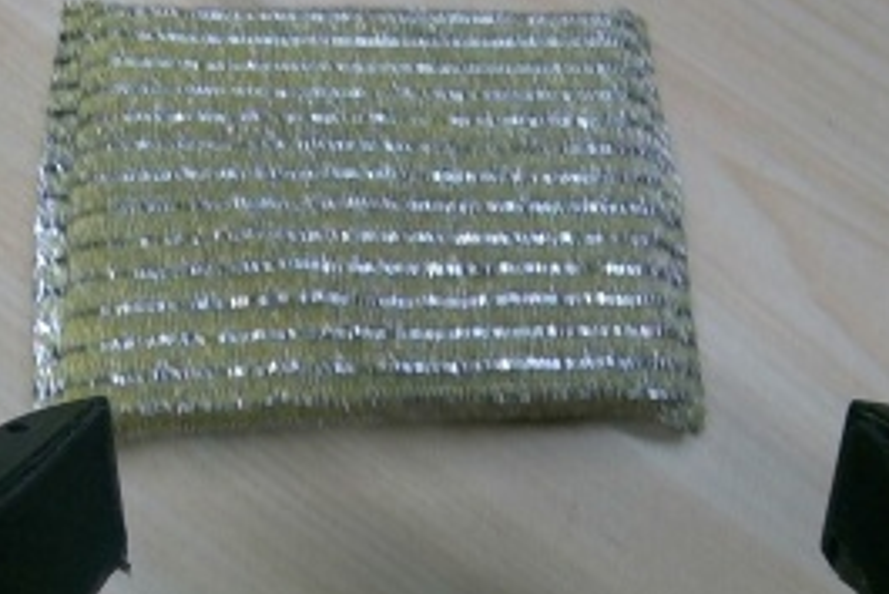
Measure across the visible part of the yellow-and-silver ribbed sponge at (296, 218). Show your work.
Real size ≈ 13.1 cm
Edge pixels: (38, 218), (679, 218)
Size in pixels = 679 - 38 = 641 px
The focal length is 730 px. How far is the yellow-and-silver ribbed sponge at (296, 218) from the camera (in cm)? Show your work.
Distance from the camera = focal length × real size / size in pixels = 730 × 13.1 / 641 = 14.9 cm
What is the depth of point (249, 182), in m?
0.14
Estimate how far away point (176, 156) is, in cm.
14.3
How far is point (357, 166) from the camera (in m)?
0.15
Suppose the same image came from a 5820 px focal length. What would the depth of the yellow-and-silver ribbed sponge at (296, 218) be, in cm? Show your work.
Distance from the camera = focal length × real size / size in pixels = 5820 × 13.1 / 641 = 118.9 cm
